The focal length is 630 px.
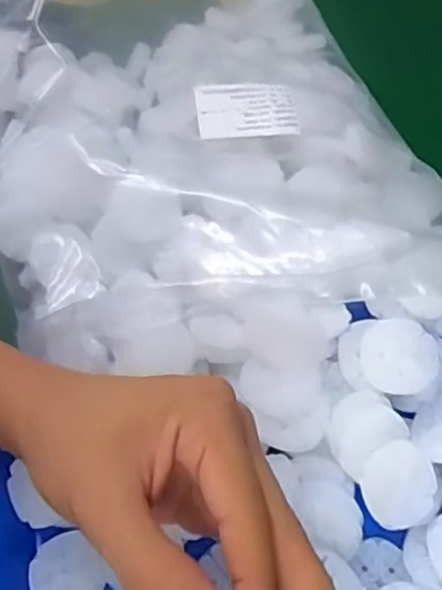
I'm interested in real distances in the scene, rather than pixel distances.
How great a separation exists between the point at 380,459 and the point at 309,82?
25.5cm

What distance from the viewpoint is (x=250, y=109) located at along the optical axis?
378 mm

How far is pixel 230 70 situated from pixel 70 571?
0.314m

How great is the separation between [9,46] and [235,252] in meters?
0.227

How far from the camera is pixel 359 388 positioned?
0.296m

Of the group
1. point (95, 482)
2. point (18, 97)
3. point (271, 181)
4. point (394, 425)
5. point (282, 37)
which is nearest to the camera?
point (95, 482)

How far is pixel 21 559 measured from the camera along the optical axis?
31.1 centimetres

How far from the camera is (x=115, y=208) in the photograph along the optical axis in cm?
34.1

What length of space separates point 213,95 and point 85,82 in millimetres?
86

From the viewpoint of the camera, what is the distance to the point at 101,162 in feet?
1.146

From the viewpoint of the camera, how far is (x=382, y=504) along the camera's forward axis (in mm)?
282

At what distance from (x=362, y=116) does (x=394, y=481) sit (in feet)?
0.782

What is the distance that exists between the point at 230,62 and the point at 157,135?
0.277ft

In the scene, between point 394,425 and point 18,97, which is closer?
point 394,425

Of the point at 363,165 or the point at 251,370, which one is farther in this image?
the point at 363,165

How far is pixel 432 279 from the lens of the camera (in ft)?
1.010

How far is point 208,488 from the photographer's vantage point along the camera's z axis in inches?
8.37

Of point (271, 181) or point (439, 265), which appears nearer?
point (439, 265)

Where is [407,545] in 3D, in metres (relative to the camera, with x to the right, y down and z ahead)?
(0.085, 0.114, 0.291)

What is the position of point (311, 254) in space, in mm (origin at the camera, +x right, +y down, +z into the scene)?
(43, -19, 300)

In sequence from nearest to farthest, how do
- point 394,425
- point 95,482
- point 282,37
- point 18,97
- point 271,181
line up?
point 95,482 → point 394,425 → point 271,181 → point 18,97 → point 282,37

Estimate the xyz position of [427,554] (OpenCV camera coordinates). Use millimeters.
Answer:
(93, 116, 285)

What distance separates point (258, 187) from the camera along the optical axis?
333 millimetres
